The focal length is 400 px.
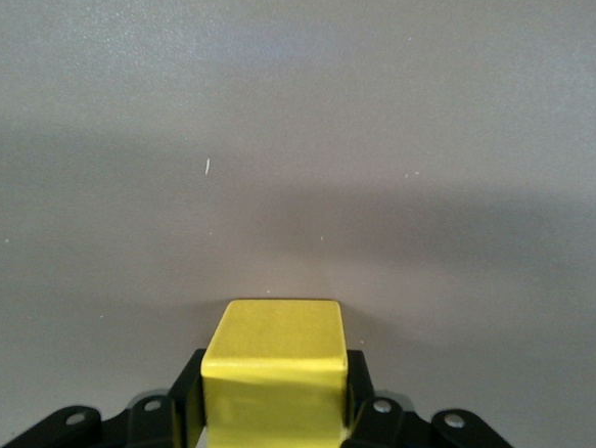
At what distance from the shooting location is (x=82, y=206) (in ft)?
0.560

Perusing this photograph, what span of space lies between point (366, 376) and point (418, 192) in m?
0.075

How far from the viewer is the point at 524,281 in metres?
0.168

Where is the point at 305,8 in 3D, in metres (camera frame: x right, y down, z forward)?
(0.003, -0.080, 0.147)

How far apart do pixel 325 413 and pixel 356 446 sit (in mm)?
42

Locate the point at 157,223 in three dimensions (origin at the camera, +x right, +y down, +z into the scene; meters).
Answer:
(-0.060, 0.000, 0.171)

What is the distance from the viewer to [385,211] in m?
0.164

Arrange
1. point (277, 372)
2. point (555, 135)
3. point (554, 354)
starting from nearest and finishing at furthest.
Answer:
point (277, 372), point (555, 135), point (554, 354)

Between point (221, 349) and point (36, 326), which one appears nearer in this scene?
point (221, 349)

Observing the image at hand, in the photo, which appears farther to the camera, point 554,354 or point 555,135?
point 554,354

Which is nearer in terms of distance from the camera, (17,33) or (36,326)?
(17,33)

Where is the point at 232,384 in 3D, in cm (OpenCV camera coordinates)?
(-2.2, 5.3, 13.0)

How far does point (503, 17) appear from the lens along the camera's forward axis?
144mm

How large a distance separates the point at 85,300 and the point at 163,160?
7.6 centimetres

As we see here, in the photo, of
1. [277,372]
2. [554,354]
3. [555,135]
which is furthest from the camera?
[554,354]

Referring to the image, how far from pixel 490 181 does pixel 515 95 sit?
3.4 cm

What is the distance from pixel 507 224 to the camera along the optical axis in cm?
16.3

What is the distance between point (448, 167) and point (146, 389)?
0.566ft

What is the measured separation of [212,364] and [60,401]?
0.119m

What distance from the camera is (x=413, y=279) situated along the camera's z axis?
0.559ft

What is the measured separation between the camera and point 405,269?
0.170 meters

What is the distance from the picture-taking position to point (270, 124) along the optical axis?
0.158 meters

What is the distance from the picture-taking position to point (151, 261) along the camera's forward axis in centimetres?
17.5
